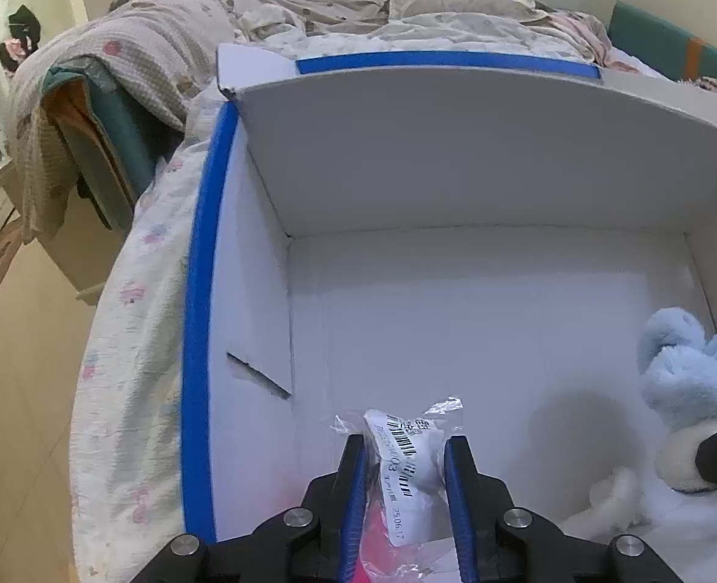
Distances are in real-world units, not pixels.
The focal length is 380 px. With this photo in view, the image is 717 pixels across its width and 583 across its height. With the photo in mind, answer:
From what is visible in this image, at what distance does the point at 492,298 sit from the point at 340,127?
13.6cm

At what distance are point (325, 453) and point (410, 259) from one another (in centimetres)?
13.0

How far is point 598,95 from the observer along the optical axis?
142mm

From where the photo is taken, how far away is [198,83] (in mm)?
468

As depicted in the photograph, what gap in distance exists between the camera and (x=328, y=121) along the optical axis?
0.168m

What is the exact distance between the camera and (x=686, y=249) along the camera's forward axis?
0.228 metres

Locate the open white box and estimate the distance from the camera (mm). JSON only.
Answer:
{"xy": [534, 322], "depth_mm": 216}

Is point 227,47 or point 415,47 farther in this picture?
point 415,47

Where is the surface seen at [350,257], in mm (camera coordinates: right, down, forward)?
(-6, -22, 246)

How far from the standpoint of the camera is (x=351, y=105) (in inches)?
6.27

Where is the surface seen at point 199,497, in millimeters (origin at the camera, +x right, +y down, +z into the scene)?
(-47, 55, 88)

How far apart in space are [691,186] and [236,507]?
12.75 inches

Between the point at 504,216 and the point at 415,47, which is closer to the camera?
the point at 504,216

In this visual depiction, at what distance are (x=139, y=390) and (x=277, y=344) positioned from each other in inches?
4.99

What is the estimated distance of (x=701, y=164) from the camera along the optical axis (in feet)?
0.536

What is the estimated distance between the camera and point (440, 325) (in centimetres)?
22.1

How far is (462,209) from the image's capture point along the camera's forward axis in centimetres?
23.4

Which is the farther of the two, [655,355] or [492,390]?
[492,390]
